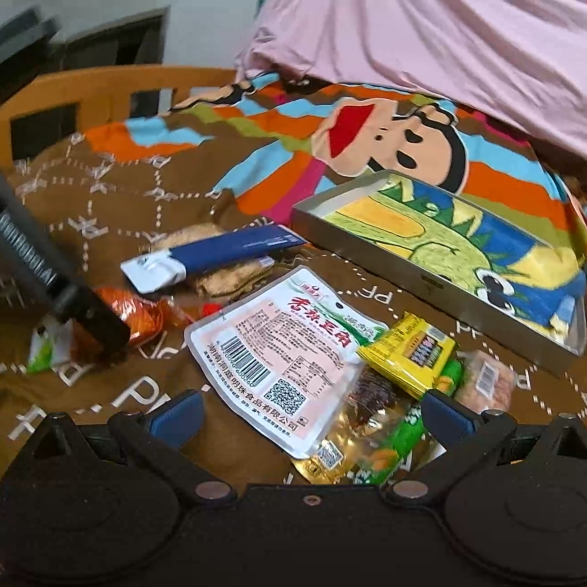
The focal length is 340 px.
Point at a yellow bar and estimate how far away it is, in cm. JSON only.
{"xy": [408, 352], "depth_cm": 22.2}
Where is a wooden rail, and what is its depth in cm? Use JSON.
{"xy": [60, 100], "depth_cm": 33.8}
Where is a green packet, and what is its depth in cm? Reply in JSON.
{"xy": [407, 435], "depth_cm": 18.6}
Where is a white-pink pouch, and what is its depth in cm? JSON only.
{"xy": [281, 348], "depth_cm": 21.7}
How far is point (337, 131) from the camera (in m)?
0.530
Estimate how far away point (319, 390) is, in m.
0.205
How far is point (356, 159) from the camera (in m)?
0.529
